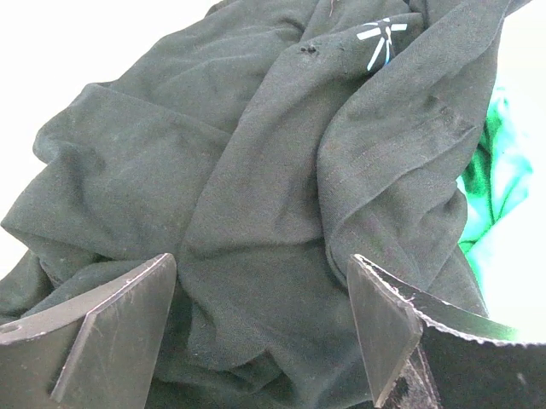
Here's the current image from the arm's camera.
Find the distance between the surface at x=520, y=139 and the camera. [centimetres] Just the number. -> 19.2
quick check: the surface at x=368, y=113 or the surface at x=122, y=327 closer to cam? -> surface at x=122, y=327
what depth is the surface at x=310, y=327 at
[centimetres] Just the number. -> 15.1
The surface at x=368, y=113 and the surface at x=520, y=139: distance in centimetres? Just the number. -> 9.9
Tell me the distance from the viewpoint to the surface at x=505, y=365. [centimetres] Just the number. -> 4.8
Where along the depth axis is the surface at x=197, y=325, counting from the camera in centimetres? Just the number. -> 14.6
